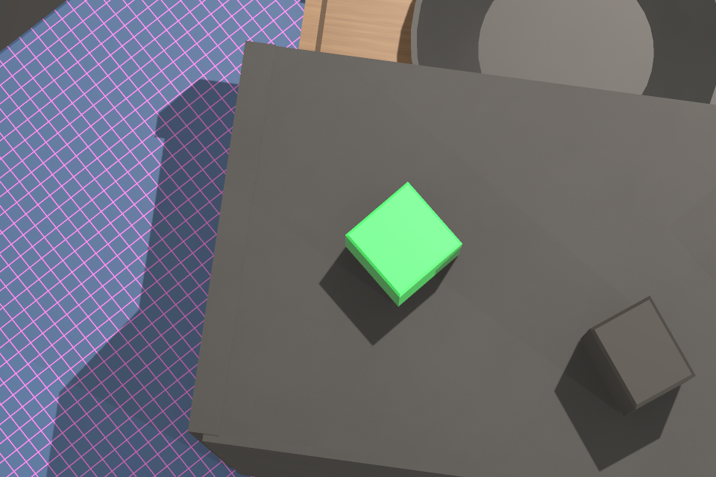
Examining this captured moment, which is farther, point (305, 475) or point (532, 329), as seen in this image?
point (305, 475)

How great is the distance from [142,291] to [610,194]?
1.414 ft

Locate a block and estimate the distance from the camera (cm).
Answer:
[637, 355], 102.2 cm

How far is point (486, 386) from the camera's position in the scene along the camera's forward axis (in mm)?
1068

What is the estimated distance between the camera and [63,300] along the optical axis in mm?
1426

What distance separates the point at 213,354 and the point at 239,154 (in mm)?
95

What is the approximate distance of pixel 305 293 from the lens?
1.074 meters

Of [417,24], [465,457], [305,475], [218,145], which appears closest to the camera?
[465,457]

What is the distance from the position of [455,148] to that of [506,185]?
0.098ft

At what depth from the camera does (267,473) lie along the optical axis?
1.335 meters

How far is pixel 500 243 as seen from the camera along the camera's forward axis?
1.077 meters

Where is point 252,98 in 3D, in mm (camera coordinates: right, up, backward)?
(-50, 66, -1087)

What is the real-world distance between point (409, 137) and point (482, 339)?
0.101 m

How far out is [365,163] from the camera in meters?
1.083

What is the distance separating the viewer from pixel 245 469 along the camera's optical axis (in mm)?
1326

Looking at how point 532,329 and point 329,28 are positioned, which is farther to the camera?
point 329,28

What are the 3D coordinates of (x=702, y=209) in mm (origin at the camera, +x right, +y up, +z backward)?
(161, 13, -1080)

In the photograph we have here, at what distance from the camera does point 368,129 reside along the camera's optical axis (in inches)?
42.73
